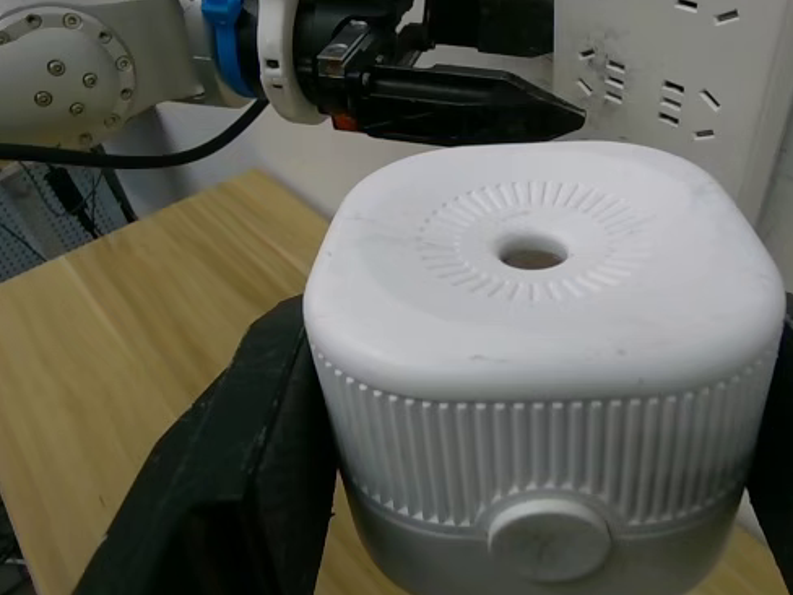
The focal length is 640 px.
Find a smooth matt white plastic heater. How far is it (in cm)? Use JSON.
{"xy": [545, 322], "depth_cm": 6.5}
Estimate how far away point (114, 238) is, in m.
0.56
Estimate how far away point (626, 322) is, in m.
0.07
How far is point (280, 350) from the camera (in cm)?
7.5
